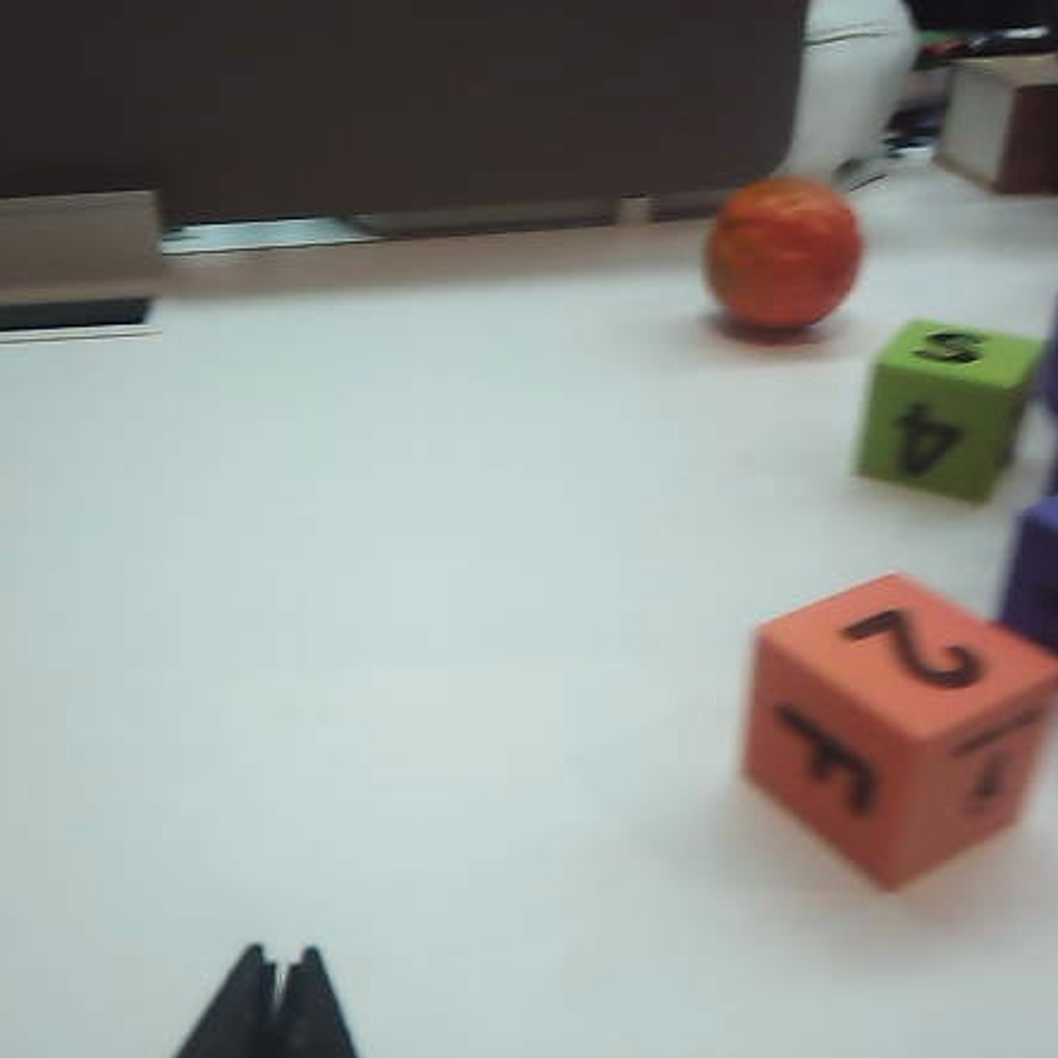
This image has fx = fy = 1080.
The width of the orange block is 78 mm.
